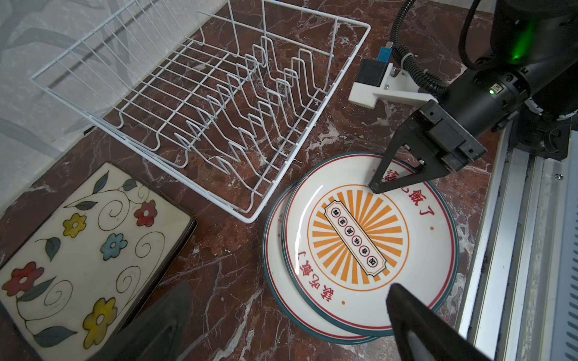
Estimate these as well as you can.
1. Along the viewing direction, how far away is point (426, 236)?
Looks like 0.250 m.
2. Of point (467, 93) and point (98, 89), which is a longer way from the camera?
Point (98, 89), by depth.
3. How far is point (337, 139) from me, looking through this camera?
0.371 m or so.
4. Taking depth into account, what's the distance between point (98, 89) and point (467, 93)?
My estimate is 0.653 m.
